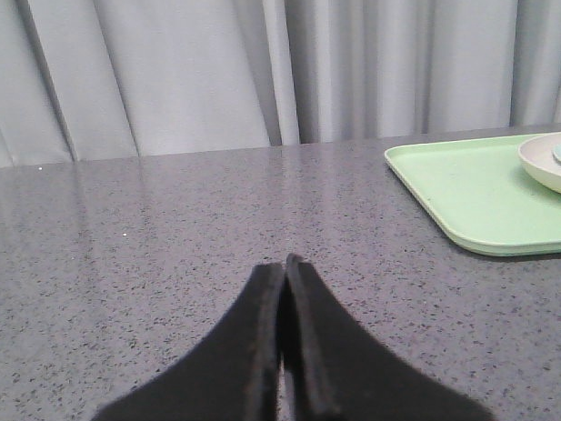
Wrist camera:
The spot at (369, 288) is at a depth of 11.4 inches.
From the spot at (270, 295) to the spot at (235, 105) it is 21.9 inches.
Seen from the camera, of the spot at (526, 44) and the spot at (345, 297) the further one is the spot at (526, 44).
From the look of it, the spot at (235, 105) is 24.6 inches from the camera.
The distance from the camera to the spot at (490, 211) is 15.0 inches.
From the spot at (345, 297) to the spot at (529, 286) it is 4.5 inches.
The segment joining the spot at (369, 288) and the spot at (490, 211) has a length of 6.3 inches.
